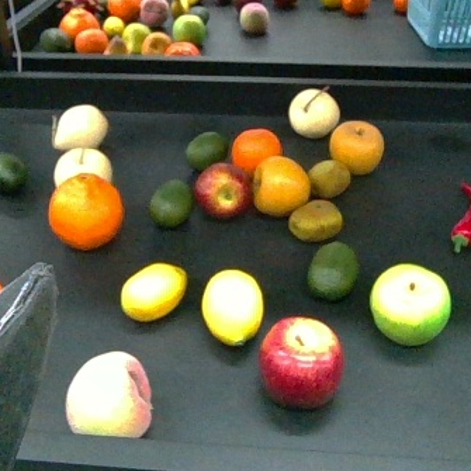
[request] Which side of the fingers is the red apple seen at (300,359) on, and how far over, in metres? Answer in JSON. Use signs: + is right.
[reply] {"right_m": 0.053}
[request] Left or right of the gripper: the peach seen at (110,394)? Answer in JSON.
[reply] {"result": "left"}
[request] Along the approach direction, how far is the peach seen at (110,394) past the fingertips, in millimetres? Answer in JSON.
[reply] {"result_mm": 241}
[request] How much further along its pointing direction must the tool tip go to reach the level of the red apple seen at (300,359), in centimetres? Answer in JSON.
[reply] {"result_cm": 27.9}
